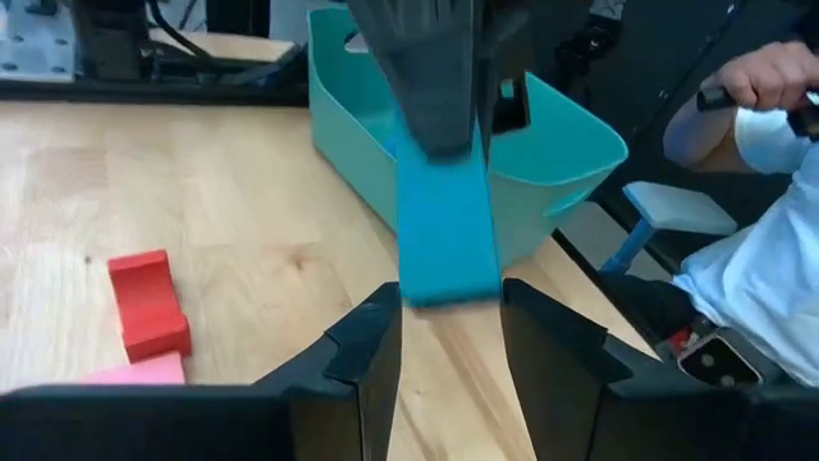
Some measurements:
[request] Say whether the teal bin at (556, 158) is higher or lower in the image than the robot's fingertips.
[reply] higher
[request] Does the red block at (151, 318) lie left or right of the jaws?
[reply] left
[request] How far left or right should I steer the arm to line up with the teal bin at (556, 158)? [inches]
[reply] right: 5.0
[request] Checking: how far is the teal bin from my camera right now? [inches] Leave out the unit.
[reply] 15.7
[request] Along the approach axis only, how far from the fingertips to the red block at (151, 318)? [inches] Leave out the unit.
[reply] 3.9
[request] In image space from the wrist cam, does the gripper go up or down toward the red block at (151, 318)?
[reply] down
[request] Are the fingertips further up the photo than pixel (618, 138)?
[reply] no
